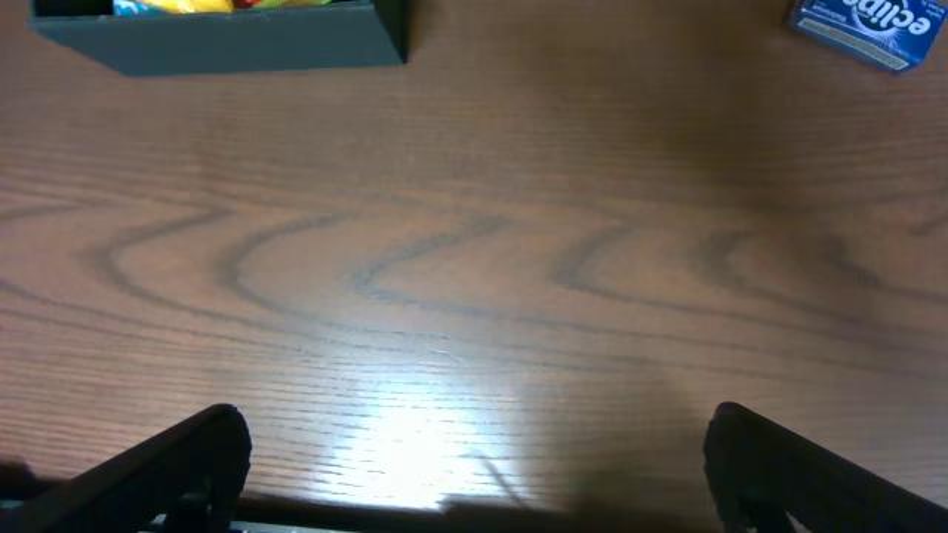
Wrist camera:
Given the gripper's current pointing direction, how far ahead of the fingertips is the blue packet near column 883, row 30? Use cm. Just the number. 24.6
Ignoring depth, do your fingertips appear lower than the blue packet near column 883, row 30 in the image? yes
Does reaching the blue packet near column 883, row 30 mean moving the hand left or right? right
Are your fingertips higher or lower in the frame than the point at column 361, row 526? higher
